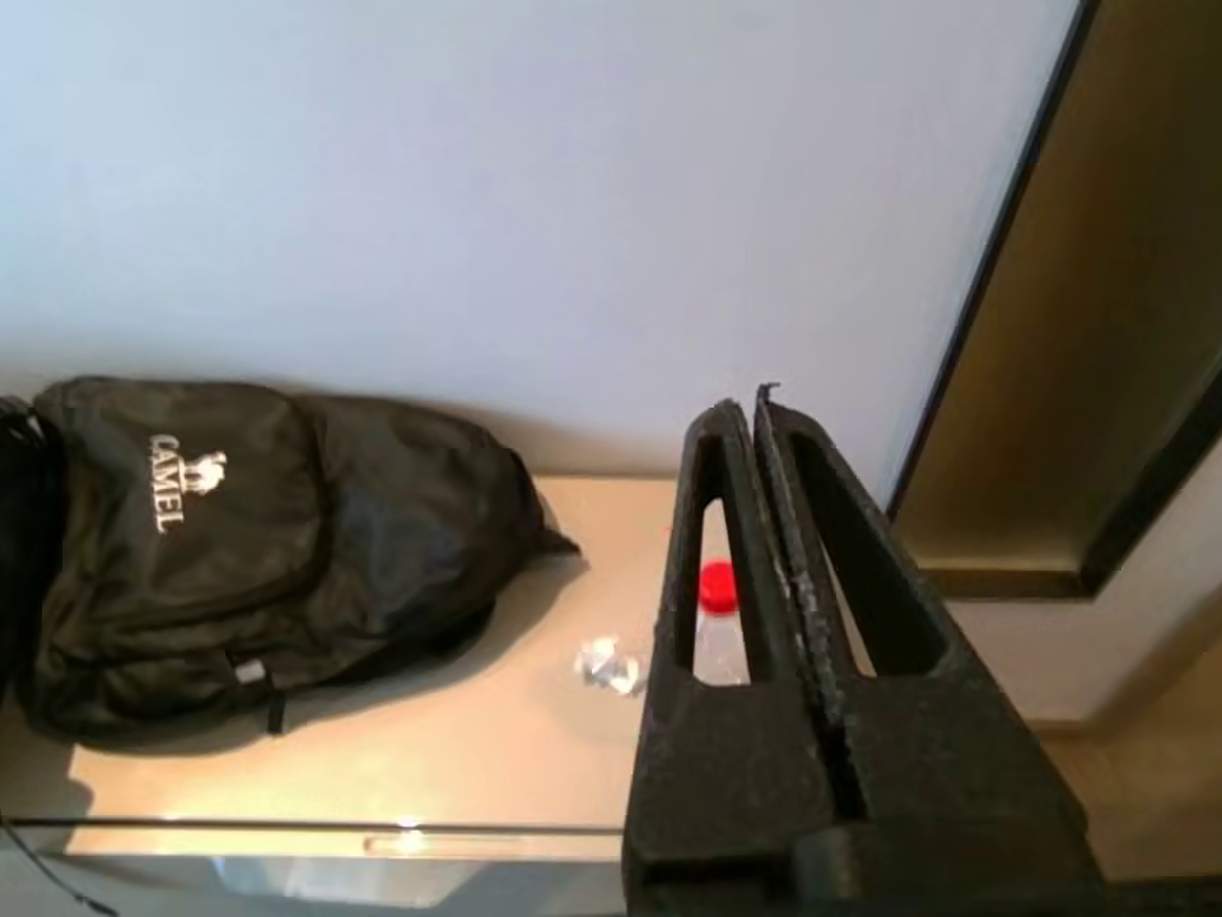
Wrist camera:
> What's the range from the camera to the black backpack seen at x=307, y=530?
Roughly 66.8cm from the viewpoint.
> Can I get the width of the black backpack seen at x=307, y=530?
Looks like 36.1cm.
